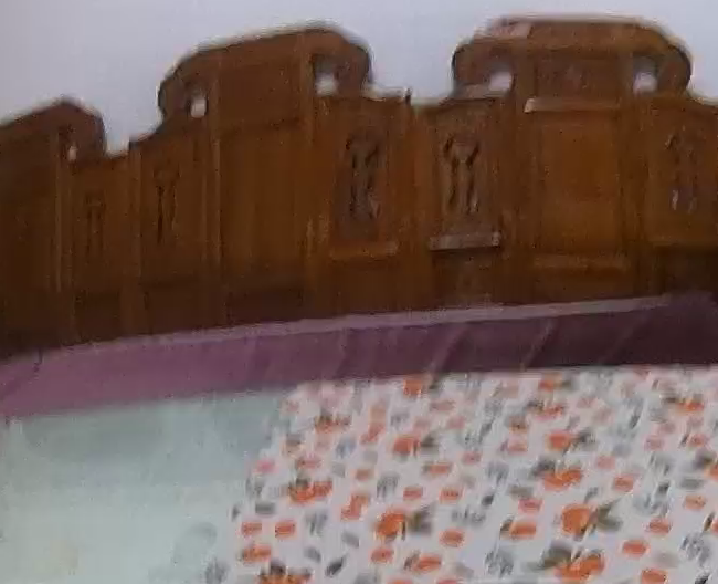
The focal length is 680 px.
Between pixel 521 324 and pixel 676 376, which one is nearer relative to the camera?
pixel 676 376

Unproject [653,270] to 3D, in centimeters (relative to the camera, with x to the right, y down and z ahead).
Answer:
(62.9, -6.5, 138.7)

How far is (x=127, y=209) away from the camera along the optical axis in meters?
1.653

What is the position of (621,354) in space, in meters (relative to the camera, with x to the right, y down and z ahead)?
(0.475, 0.106, 1.171)

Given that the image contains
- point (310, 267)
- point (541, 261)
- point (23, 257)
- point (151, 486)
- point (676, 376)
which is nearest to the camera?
point (151, 486)

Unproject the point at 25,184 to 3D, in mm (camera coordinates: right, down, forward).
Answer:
(-930, -347, 1715)

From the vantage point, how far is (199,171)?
5.276 ft

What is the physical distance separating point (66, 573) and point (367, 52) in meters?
1.246

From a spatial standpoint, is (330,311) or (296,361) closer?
(296,361)

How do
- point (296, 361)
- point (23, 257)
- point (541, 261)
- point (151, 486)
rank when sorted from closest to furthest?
1. point (151, 486)
2. point (296, 361)
3. point (541, 261)
4. point (23, 257)

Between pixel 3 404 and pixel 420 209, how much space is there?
3.396 ft

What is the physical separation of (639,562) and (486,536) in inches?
5.24

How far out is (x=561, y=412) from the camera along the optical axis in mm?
742

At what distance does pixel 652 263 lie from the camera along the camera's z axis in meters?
1.387

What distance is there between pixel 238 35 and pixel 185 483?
1195 mm

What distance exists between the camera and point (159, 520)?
0.659 metres

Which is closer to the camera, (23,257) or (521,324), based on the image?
(521,324)

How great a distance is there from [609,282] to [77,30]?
151.8cm

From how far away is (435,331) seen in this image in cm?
136.1

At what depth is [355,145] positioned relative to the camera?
60.16 inches

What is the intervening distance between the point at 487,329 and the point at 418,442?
64.8 cm

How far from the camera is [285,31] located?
152.8 cm

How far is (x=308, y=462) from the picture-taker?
0.713 m
